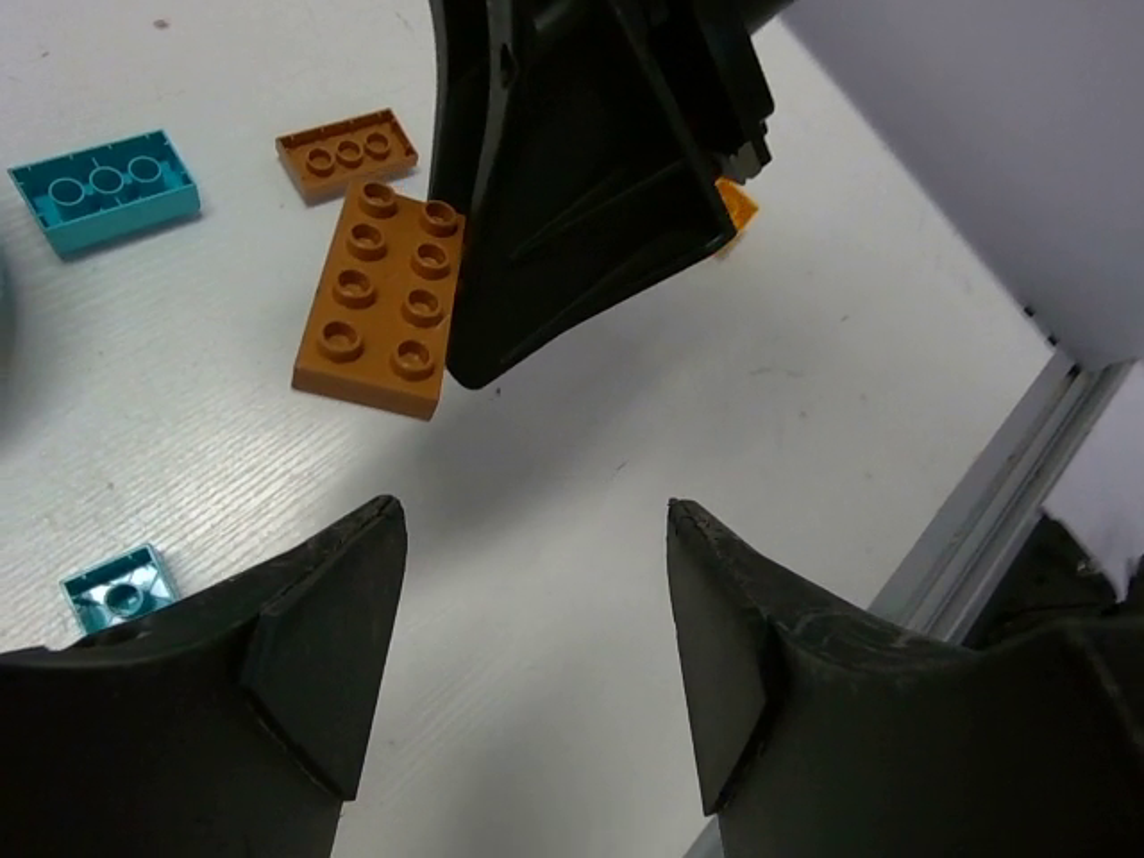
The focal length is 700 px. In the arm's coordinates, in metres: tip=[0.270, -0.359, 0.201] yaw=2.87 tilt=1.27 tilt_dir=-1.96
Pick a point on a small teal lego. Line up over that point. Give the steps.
Small teal lego: at (100, 195)
Going straight down, the gripper lands at: (395, 609)
Offset right in the image ≈ -0.146 m
Offset up in the image ≈ 0.165 m
Image right, in the arm's axes = (cos(yaw), sin(yaw)) = (cos(2.87), sin(2.87)) = (-0.963, 0.268)
Image up, in the arm's axes = (-sin(yaw), cos(yaw)) = (-0.268, -0.963)
Move = offset right * image right + offset up * image up = -0.146 * (-0.963, 0.268) + 0.165 * (-0.268, -0.963) = (0.096, -0.198) m
Target = tip + move = (0.270, -0.359) + (0.096, -0.198) = (0.366, -0.557) m
Distance to move = sqrt(0.096^2 + (-0.198)^2) = 0.220 m
Lined up before the move (within 0.02 m)? 0.220 >= 0.02, so no
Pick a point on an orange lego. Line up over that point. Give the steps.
Orange lego: at (376, 338)
Going straight down, the gripper lands at: (395, 609)
Offset right in the image ≈ -0.035 m
Offset up in the image ≈ 0.038 m
Image right, in the arm's axes = (cos(yaw), sin(yaw)) = (cos(2.87), sin(2.87)) = (-0.963, 0.268)
Image up, in the arm's axes = (-sin(yaw), cos(yaw)) = (-0.268, -0.963)
Move = offset right * image right + offset up * image up = -0.035 * (-0.963, 0.268) + 0.038 * (-0.268, -0.963) = (0.024, -0.046) m
Target = tip + move = (0.270, -0.359) + (0.024, -0.046) = (0.294, -0.405) m
Distance to move = sqrt(0.024^2 + (-0.046)^2) = 0.052 m
Lined up before the move (within 0.02 m)? 0.052 >= 0.02, so no
